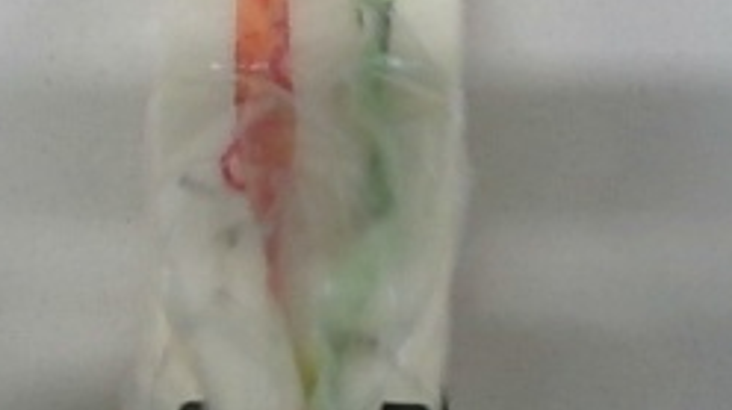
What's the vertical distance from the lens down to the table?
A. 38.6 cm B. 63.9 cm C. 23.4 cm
C

